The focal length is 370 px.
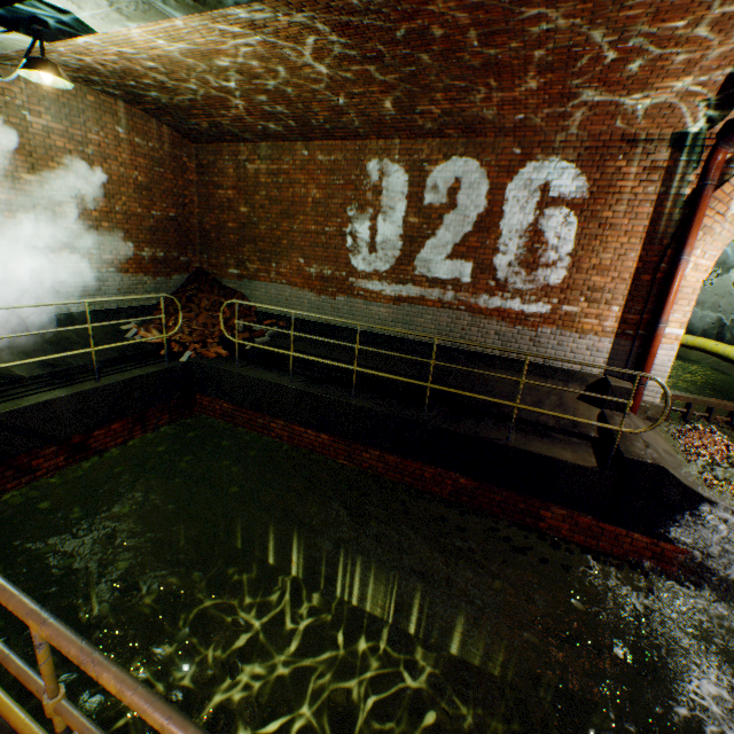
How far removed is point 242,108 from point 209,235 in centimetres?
339

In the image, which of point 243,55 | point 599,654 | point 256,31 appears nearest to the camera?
point 256,31

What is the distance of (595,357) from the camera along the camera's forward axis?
6.48 metres

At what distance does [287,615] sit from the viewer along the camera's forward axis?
24.0 feet

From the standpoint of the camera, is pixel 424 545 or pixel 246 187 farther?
pixel 246 187

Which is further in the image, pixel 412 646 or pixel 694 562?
pixel 412 646

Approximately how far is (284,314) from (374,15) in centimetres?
612

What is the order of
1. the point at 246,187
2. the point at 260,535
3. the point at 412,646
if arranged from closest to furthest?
the point at 412,646, the point at 260,535, the point at 246,187

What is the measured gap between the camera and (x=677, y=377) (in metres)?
10.4

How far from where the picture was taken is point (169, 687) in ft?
20.7

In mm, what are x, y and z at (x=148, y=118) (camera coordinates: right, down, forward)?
(-4663, -5299, 7832)

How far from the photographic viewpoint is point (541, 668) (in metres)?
5.87

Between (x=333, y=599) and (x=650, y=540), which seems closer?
(x=650, y=540)

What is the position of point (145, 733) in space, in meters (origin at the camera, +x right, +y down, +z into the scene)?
(-3.45, 5.70, 5.71)

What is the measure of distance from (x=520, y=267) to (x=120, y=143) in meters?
8.27

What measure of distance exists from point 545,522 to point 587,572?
0.89 meters

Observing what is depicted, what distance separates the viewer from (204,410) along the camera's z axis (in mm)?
7691

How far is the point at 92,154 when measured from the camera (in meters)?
7.04

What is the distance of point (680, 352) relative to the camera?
1252 centimetres

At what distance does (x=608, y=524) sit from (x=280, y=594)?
6251mm

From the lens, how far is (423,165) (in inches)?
271

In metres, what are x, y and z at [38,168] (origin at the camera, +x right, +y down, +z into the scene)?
(-5.69, -3.44, 6.35)

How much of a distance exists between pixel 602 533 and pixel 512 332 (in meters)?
3.56
